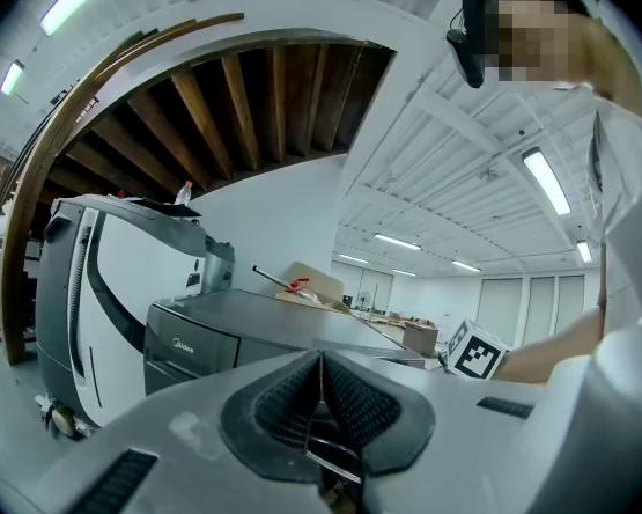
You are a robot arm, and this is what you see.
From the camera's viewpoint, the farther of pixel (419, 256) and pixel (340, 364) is pixel (419, 256).
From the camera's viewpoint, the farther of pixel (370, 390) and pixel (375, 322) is pixel (375, 322).
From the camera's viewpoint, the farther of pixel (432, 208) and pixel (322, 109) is pixel (432, 208).
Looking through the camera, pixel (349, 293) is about 5.24m away.
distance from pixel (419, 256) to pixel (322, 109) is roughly 4.07m
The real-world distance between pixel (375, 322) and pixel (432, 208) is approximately 3.53m.
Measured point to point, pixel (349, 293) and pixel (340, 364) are 5.33m apart.
